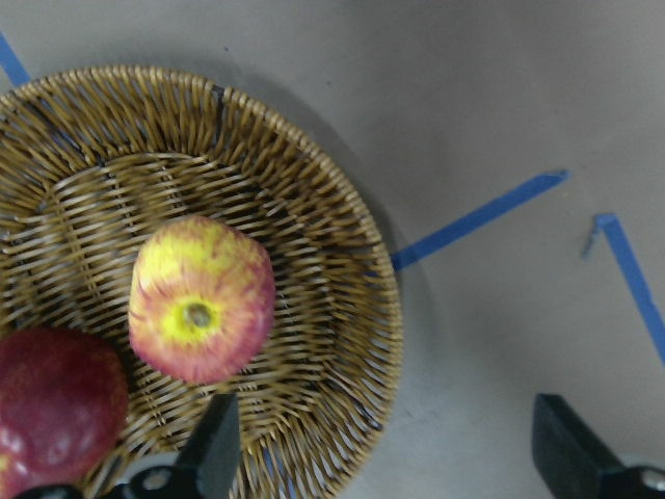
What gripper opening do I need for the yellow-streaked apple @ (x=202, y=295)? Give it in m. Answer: roughly 0.066 m
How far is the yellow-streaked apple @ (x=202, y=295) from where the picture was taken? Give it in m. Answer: roughly 0.218 m
